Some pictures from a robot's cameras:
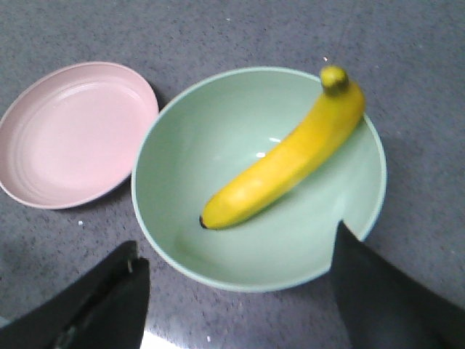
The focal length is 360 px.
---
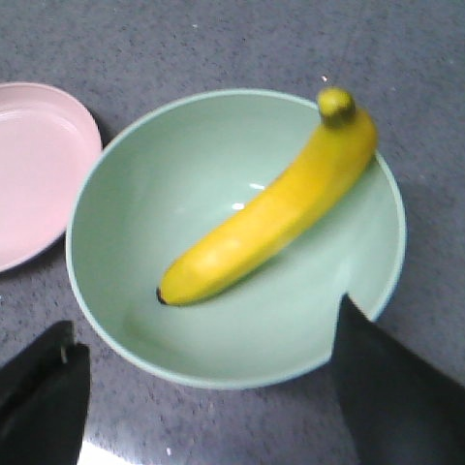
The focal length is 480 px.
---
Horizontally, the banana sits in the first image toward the right.
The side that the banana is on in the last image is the right.
